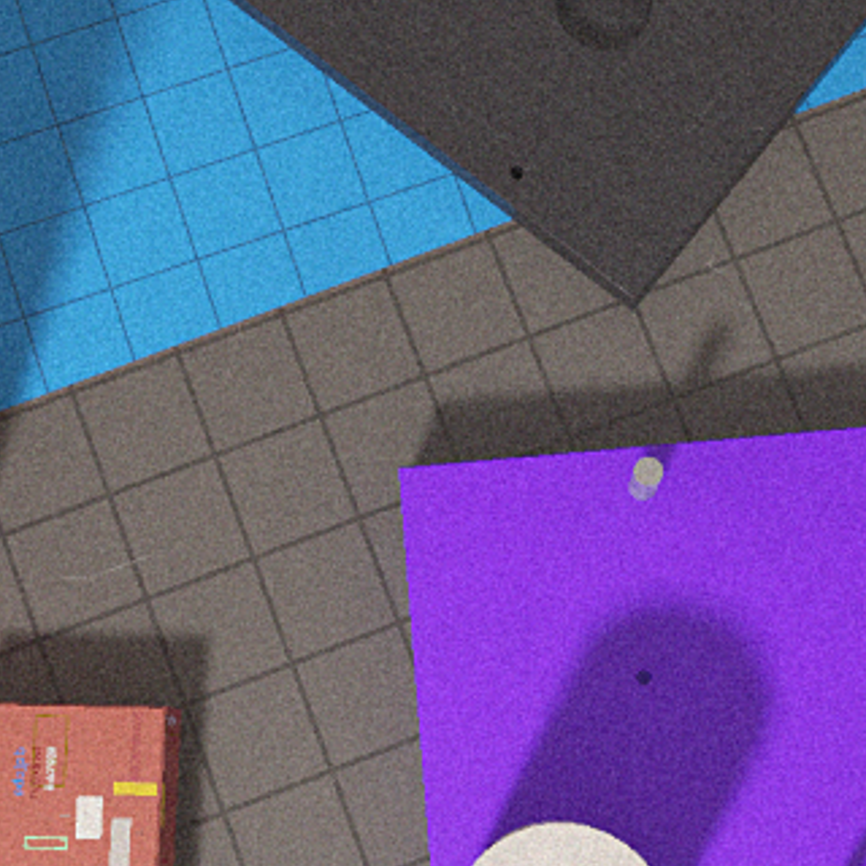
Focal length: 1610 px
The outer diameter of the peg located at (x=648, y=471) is 0.8 cm.
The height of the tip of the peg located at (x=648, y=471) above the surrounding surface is 2.0 cm.
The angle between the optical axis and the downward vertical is 13°.
